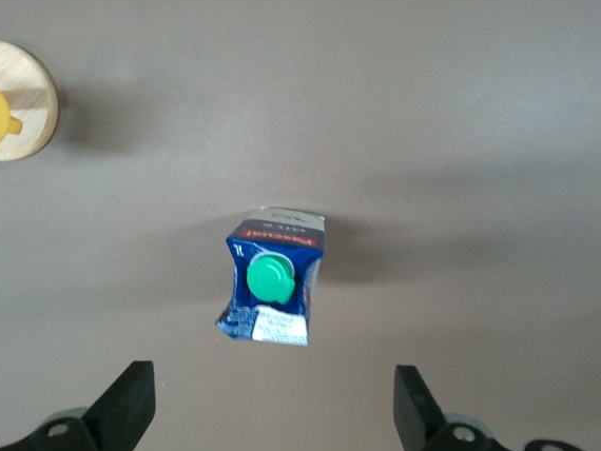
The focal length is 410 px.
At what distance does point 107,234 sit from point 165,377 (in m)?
0.20

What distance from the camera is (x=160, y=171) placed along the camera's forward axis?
476mm

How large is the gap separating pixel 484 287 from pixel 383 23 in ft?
1.05

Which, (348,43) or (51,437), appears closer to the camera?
(51,437)

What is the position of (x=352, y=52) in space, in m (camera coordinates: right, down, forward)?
(0.057, -0.188, 0.445)

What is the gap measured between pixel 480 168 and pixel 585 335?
0.24 m

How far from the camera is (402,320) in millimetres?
494

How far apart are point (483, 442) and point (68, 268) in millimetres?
520

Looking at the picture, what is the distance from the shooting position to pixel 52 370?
0.52m

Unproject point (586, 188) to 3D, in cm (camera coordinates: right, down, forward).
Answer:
(32.3, -4.2, 45.8)

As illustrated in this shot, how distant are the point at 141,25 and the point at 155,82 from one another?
61 millimetres

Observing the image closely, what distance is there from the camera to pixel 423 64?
0.45 meters

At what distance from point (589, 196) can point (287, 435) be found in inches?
18.40

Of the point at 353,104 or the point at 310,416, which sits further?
the point at 310,416

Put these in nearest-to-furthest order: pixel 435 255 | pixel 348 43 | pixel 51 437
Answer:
pixel 51 437
pixel 348 43
pixel 435 255

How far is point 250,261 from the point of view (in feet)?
0.95

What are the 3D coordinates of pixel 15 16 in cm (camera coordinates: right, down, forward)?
(-31.5, -23.1, 45.3)

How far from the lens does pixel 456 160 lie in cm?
46.0

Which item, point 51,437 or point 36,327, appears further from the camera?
point 36,327

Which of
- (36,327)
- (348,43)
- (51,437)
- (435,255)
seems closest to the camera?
(51,437)

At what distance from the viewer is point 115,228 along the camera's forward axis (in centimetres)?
48.9

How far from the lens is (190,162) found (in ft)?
1.55

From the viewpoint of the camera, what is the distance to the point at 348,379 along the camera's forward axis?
51.0 centimetres
